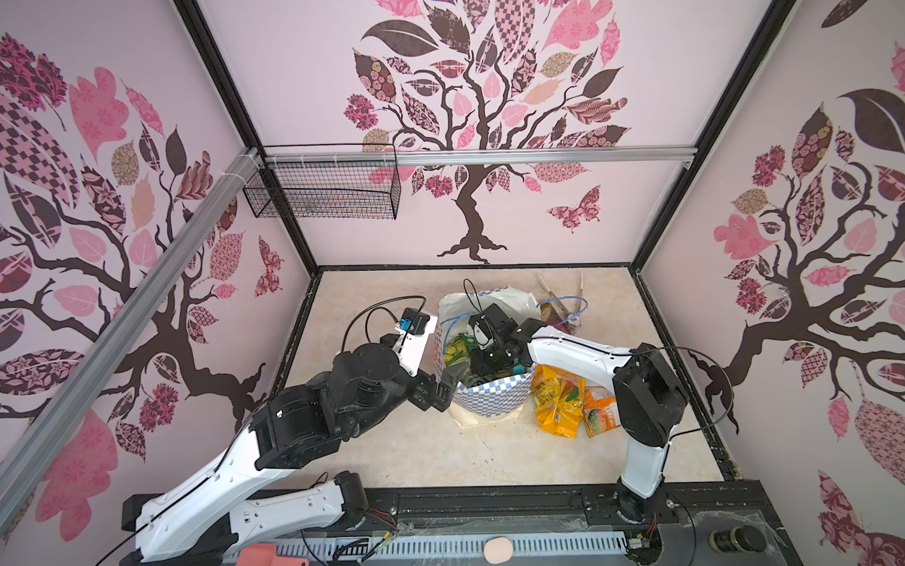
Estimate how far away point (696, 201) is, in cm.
98.8
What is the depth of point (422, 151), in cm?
95.1
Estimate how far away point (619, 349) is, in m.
0.539
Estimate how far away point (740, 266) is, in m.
0.823
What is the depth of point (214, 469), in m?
0.391
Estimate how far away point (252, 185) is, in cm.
86.6
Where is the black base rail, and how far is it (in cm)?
(673, 536), 72.6 cm
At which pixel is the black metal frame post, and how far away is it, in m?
(224, 75), 0.768 m
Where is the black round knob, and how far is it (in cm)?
(747, 537), 63.7 cm
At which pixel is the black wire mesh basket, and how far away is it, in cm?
(332, 178), 95.7 cm
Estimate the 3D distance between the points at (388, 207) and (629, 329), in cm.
80.2
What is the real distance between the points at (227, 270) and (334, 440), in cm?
64.9
